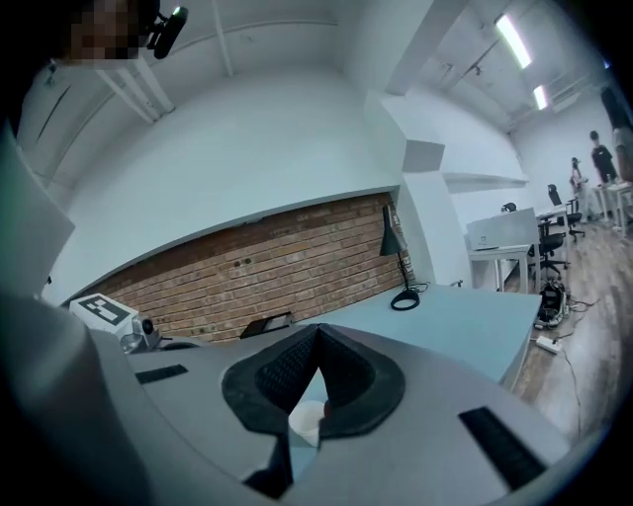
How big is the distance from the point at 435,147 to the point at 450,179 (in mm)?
595

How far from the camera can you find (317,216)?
0.946 m

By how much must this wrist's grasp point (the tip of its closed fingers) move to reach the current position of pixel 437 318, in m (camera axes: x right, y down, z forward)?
(0.466, 0.208, 0.351)

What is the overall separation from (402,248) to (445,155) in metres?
1.208

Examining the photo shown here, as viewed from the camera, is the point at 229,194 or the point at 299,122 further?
the point at 299,122

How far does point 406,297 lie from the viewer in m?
0.725

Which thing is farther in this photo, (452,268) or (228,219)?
(452,268)

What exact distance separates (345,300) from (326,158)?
0.911 metres

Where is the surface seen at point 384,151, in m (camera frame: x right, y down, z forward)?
(0.468, -0.714, 0.900)

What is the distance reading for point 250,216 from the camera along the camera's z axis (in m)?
0.785

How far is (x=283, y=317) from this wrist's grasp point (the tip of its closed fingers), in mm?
798

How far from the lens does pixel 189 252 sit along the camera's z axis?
812 millimetres

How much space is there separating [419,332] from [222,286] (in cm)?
104.3

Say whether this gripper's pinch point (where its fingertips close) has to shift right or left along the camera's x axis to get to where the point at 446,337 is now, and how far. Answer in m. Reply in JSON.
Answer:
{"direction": "right", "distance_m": 0.410}

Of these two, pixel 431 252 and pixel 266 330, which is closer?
pixel 266 330

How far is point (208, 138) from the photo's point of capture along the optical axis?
0.752 metres

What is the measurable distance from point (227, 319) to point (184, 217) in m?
0.679

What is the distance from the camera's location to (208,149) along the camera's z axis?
74.7cm

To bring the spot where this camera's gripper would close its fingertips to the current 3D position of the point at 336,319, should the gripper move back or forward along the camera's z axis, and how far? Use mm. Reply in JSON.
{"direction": "forward", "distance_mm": 655}

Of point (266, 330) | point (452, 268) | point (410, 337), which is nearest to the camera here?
point (410, 337)

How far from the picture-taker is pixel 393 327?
525mm

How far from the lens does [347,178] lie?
852mm

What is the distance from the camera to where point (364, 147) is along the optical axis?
896 millimetres

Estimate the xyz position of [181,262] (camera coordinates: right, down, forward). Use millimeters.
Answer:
(-927, 75, 797)

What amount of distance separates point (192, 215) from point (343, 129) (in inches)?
45.16

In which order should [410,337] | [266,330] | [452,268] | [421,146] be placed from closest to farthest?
1. [410,337]
2. [266,330]
3. [421,146]
4. [452,268]

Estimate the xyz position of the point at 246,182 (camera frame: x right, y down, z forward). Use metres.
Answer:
(-0.414, -0.399, 0.767)
